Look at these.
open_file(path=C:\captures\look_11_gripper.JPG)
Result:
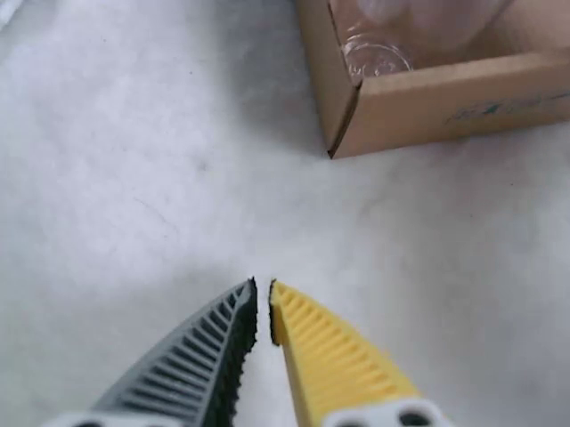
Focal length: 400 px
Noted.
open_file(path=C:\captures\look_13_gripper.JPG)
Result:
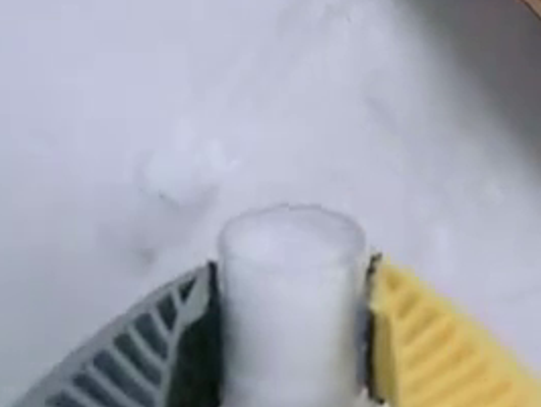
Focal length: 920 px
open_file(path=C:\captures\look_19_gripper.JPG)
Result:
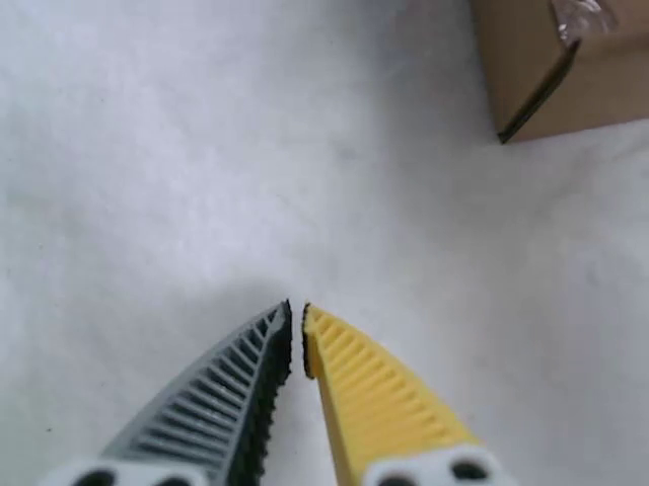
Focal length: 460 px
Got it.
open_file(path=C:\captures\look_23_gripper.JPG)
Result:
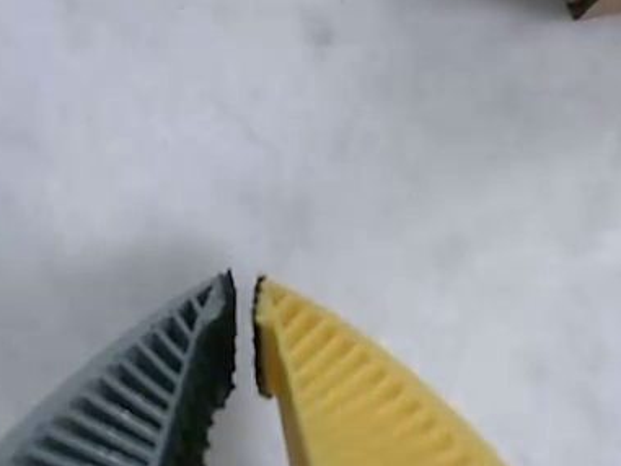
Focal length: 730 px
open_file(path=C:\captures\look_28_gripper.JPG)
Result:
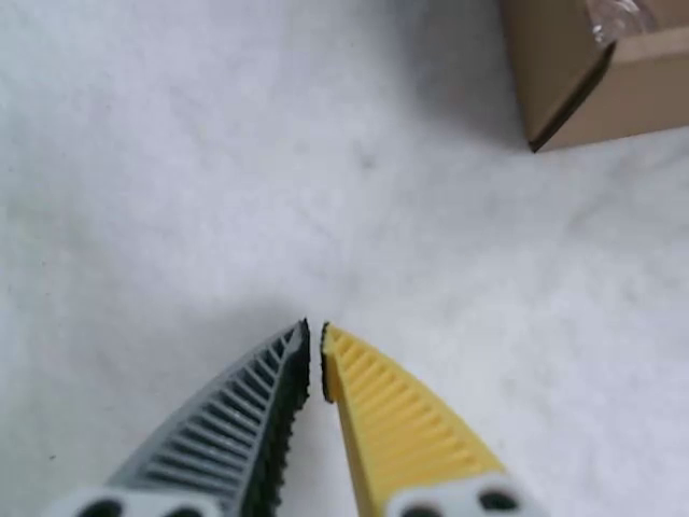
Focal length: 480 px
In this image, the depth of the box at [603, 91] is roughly one hundred eight millimetres.
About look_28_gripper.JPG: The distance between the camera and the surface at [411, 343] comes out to one hundred forty-nine millimetres.
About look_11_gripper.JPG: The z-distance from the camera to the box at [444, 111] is one hundred twenty-seven millimetres.
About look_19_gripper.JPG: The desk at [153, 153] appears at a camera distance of one hundred ninety-one millimetres.
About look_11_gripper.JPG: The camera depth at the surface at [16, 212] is one hundred forty-six millimetres.
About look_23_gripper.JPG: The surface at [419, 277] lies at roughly one hundred sixty-three millimetres from the camera.
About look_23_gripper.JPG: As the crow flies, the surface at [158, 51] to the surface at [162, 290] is fifty-seven millimetres.
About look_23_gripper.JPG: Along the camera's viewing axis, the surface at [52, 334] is one hundred seventy-three millimetres out.
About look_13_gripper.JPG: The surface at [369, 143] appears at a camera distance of three hundred ten millimetres.
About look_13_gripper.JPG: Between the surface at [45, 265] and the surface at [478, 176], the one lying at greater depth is the surface at [45, 265].
